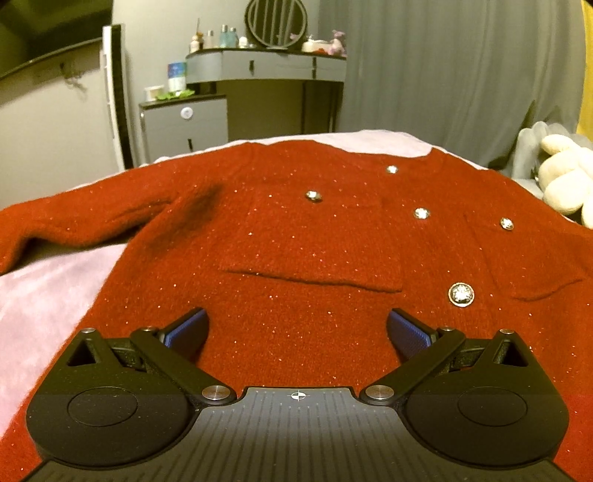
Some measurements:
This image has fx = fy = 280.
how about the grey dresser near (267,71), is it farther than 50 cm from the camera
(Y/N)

Y

